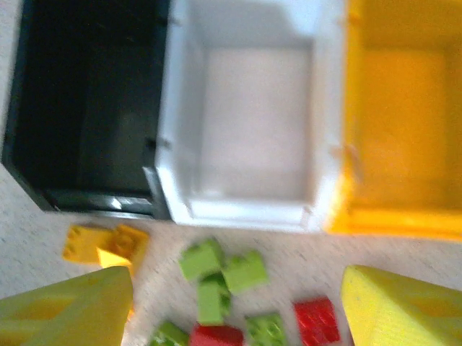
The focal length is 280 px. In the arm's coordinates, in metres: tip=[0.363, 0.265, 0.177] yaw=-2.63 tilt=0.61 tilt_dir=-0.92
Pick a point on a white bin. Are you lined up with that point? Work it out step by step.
White bin: pixel (245, 213)
Where the gripper would land if lowered straight down: (253, 239)
Error right in the image ~ -0.004 m
Error up in the image ~ 0.024 m
Image right, in the arm's axes = (cos(yaw), sin(yaw)) = (cos(-2.63), sin(-2.63)) = (-0.872, -0.490)
Image up, in the arm's axes = (-sin(yaw), cos(yaw)) = (0.490, -0.872)
Move = error right * image right + error up * image up = -0.004 * (-0.872, -0.490) + 0.024 * (0.490, -0.872) = (0.015, -0.019) m
New position = tip + move = (0.363, 0.265) + (0.015, -0.019) = (0.378, 0.246) m
Distance to move = sqrt(0.015**2 + (-0.019)**2) = 0.024 m
Lined up (within 0.02 m)? 0.024 >= 0.02, so no
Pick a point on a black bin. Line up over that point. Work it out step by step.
Black bin: pixel (43, 191)
Where the gripper would land if lowered straight down: (253, 239)
Error right in the image ~ -0.172 m
Error up in the image ~ 0.043 m
Image right, in the arm's axes = (cos(yaw), sin(yaw)) = (cos(-2.63), sin(-2.63)) = (-0.872, -0.490)
Image up, in the arm's axes = (-sin(yaw), cos(yaw)) = (0.490, -0.872)
Move = error right * image right + error up * image up = -0.172 * (-0.872, -0.490) + 0.043 * (0.490, -0.872) = (0.171, 0.047) m
New position = tip + move = (0.363, 0.265) + (0.171, 0.047) = (0.534, 0.312) m
Distance to move = sqrt(0.171**2 + 0.047**2) = 0.177 m
Already lined up (within 0.02 m)? 0.177 >= 0.02, so no
